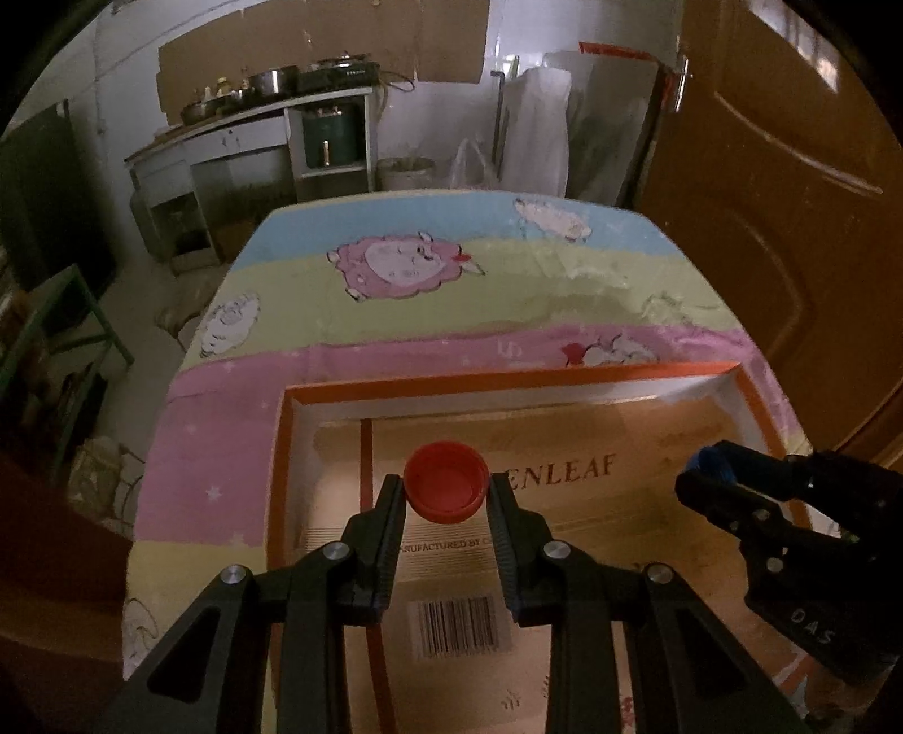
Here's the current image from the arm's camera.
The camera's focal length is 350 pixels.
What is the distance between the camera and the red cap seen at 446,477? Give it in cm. roughly 11.7 centimetres
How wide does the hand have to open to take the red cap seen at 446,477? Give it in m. roughly 0.029 metres
